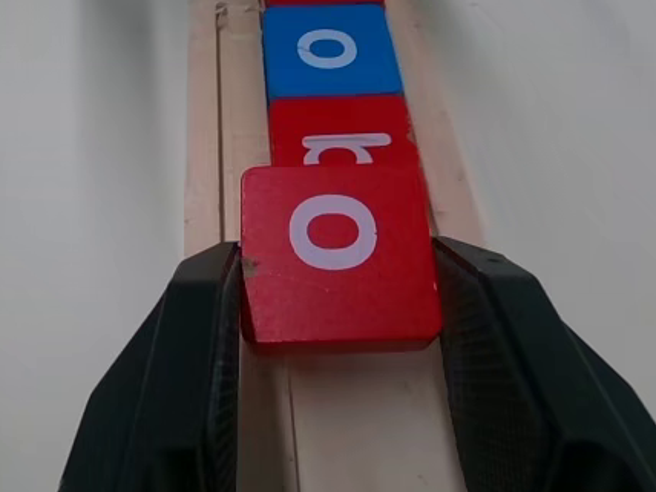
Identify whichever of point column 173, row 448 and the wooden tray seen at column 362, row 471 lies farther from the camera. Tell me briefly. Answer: The wooden tray seen at column 362, row 471, it's more distant.
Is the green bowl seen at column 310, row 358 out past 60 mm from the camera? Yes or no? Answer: I can't spot any green bowl.
